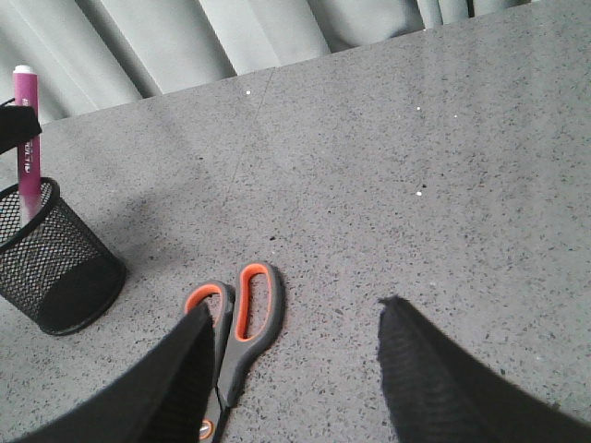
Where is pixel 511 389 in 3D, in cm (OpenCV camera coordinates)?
(3.4, 2.8, 7.2)

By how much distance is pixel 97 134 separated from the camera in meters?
0.626

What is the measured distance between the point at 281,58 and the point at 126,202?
0.261m

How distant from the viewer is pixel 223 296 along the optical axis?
12.90 inches

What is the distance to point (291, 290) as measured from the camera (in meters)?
0.322

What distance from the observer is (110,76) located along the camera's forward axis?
63.7 cm

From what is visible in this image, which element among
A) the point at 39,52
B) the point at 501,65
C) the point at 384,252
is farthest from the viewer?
the point at 39,52

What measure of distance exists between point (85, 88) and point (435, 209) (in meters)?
0.546

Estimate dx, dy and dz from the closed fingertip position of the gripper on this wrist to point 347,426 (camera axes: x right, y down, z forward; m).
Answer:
(0.025, 0.084, 0.128)

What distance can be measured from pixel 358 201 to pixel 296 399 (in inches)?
6.25

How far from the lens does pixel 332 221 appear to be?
354mm

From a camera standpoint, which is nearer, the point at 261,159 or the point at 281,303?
the point at 281,303

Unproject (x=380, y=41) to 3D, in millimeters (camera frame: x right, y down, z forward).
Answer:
(96, -201, 533)

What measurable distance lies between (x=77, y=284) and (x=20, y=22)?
0.446 metres

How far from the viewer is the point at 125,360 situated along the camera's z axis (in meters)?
0.330

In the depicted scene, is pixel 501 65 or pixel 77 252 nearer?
pixel 77 252

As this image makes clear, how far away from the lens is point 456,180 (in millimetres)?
339

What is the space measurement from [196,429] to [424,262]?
0.231 m

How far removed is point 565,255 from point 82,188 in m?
0.493

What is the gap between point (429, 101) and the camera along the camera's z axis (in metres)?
0.418

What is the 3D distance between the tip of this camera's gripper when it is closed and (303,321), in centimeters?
18.8

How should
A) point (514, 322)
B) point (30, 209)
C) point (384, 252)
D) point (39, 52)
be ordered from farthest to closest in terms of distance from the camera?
point (39, 52)
point (30, 209)
point (384, 252)
point (514, 322)

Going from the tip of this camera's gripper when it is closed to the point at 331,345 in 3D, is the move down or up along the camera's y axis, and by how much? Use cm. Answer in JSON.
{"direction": "down", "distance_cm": 5.1}

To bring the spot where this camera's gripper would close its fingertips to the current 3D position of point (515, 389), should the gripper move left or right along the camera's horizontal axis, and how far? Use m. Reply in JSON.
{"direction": "right", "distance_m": 0.034}

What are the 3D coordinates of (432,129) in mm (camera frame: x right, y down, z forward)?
(115, -71, 390)

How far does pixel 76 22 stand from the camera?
587mm

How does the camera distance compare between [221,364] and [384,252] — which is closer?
[221,364]
